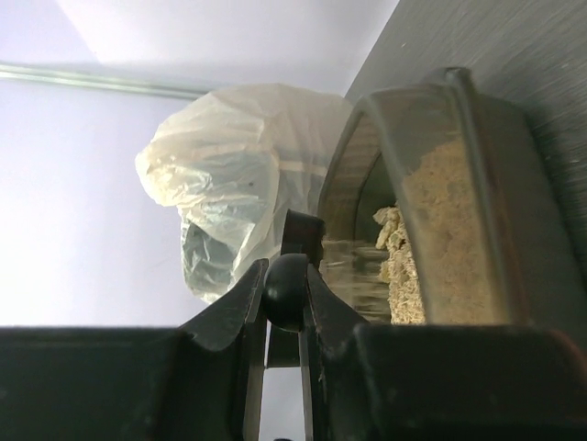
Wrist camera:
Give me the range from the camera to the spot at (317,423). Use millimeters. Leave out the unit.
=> 73
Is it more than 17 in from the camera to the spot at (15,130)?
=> Yes.
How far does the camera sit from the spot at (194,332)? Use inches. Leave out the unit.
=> 3.0
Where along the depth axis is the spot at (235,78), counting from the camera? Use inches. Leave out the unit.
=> 35.3
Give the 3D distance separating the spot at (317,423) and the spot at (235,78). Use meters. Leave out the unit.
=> 0.927
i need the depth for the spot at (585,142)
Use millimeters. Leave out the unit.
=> 205
